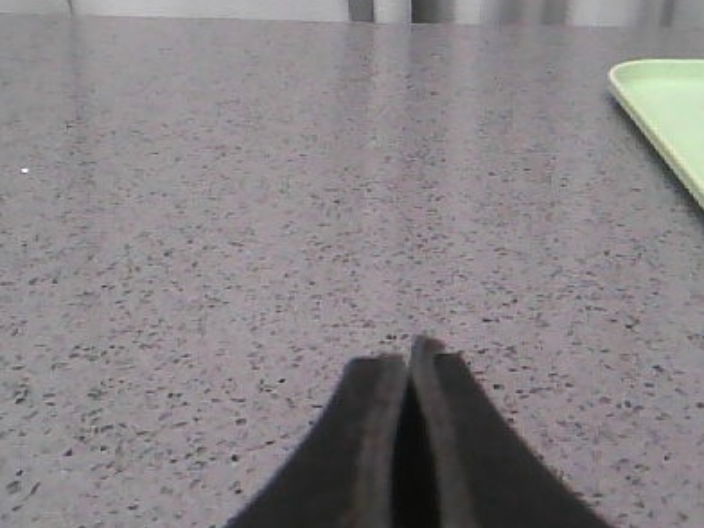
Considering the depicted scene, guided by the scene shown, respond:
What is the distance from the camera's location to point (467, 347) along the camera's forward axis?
264mm

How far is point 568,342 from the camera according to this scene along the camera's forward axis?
26.5 cm

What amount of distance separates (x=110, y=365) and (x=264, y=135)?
0.187 meters

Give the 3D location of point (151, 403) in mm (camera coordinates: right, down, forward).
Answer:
(-53, 37, 243)

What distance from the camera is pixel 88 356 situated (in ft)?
0.862

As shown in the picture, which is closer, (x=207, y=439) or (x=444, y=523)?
(x=444, y=523)

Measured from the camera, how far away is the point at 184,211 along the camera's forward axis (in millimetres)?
347

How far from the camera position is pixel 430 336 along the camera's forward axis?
0.880 ft

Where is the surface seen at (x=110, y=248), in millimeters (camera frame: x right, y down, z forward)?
(-85, -6, 320)

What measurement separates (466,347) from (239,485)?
8.2cm

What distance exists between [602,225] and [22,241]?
0.704 feet

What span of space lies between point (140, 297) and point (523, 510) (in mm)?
229

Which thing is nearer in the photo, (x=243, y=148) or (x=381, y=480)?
(x=381, y=480)

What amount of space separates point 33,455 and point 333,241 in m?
0.133

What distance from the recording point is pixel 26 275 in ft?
0.996

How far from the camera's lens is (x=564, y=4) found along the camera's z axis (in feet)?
2.060

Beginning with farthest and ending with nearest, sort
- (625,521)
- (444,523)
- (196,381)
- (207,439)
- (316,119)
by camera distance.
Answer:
1. (316,119)
2. (196,381)
3. (207,439)
4. (625,521)
5. (444,523)

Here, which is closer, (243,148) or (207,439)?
(207,439)

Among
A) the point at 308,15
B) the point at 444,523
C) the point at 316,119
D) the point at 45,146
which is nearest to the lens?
the point at 444,523

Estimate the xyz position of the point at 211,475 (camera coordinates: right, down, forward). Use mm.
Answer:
(-34, 51, 219)

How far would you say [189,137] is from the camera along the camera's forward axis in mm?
417

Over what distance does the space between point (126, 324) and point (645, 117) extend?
0.255 m

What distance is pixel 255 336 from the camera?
0.270 metres
